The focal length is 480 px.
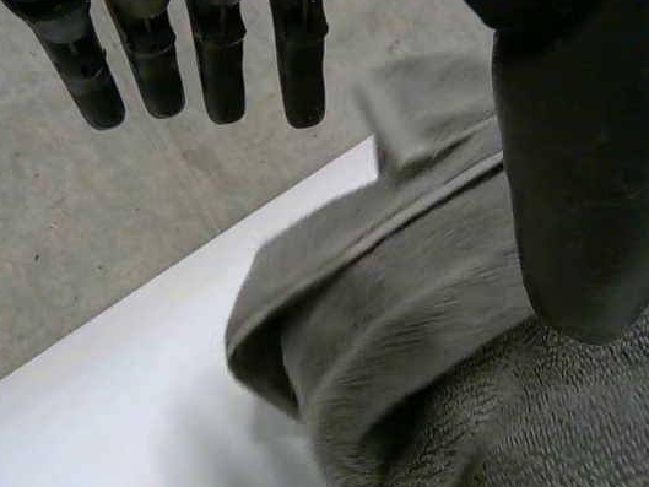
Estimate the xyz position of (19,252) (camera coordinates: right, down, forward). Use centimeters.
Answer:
(-35.9, 1.0, 55.0)

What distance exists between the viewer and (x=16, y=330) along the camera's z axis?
0.555m

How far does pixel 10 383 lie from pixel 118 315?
134 mm

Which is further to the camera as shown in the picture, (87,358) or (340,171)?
(340,171)

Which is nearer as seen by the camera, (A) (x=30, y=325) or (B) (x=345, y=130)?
(A) (x=30, y=325)

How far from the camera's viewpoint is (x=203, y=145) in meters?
0.656

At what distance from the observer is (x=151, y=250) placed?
63.2 cm

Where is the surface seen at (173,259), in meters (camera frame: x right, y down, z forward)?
(-0.205, 0.022, 0.647)

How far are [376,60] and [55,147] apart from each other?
1.650 ft

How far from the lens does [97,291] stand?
1.968 ft

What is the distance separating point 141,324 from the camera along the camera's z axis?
0.497m

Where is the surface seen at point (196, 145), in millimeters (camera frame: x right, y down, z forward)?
(-174, -134, 652)

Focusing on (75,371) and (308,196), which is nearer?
(75,371)

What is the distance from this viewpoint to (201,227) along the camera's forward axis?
0.666m

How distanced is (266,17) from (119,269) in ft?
1.337

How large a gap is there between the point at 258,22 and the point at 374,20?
21.0 cm

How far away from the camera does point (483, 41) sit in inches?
36.44

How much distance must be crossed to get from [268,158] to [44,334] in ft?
1.233

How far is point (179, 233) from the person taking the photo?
650 millimetres

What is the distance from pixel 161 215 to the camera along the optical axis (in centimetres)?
63.5

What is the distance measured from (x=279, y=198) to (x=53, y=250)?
0.304 metres
